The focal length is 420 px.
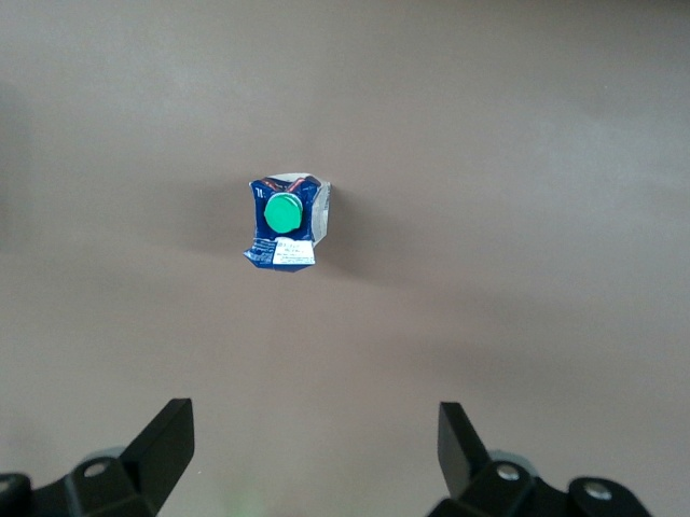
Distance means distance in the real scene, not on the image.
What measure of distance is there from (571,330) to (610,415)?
15.5cm

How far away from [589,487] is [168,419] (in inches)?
4.72

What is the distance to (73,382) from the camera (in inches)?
23.88

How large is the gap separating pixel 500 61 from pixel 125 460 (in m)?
0.56

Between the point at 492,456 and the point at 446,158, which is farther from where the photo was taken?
the point at 492,456

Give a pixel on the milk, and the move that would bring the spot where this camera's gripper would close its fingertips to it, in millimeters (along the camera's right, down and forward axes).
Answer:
(286,220), offset (-41, -93, 189)

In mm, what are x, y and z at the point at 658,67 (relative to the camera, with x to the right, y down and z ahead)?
(386, -240, 514)

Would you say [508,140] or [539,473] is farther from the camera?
[539,473]

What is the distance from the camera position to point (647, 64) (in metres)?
0.51

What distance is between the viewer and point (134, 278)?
57.3cm

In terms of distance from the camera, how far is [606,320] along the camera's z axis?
58.6 centimetres

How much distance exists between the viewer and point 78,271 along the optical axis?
1.872 ft

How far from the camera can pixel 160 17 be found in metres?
0.50

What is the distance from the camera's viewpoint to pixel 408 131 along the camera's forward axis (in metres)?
0.53

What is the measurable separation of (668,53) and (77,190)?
0.77 m

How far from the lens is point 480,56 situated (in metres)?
0.51

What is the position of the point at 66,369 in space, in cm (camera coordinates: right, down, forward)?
(-41.0, 16.0, 60.2)

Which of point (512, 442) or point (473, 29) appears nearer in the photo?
point (473, 29)
